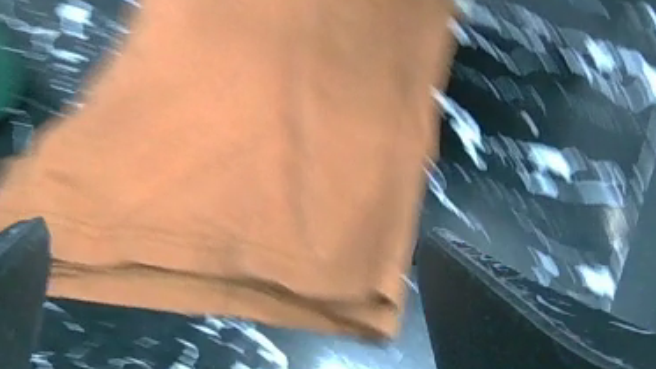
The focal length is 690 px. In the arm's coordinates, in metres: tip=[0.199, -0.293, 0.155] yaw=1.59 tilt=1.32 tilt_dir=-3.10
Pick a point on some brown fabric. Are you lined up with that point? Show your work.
Brown fabric: at (236, 169)
Spot straight below the gripper: (275, 363)
Offset right in the picture ≈ -0.015 m
Offset up in the picture ≈ 0.076 m
Picture right, in the arm's axes = (cos(yaw), sin(yaw)) = (cos(1.59), sin(1.59)) = (-0.019, 1.000)
Picture up, in the arm's axes = (-sin(yaw), cos(yaw)) = (-1.000, -0.019)
Move = offset right · picture right + offset up · picture up = -0.015 · (-0.019, 1.000) + 0.076 · (-1.000, -0.019) = (-0.076, -0.016) m
Target = tip + move = (0.199, -0.293) + (-0.076, -0.016) = (0.123, -0.309) m
Distance to move = √((-0.076)² + (-0.016)²) = 0.078 m
Lined up (within 0.02 m)? 0.078 ≥ 0.02, so no
